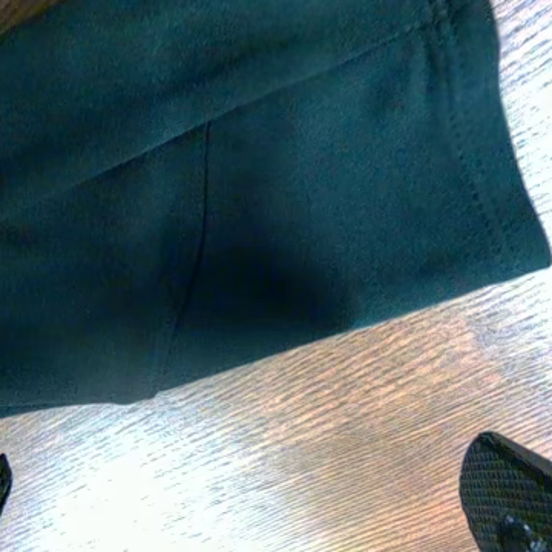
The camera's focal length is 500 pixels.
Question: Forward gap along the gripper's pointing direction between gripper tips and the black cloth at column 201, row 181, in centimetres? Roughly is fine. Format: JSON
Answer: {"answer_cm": 6}

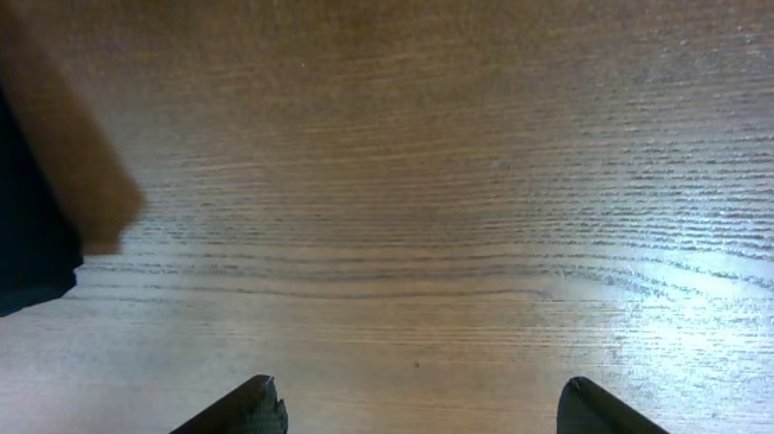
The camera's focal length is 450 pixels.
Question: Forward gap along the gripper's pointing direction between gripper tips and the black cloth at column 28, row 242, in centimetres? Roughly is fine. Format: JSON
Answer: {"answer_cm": 12}

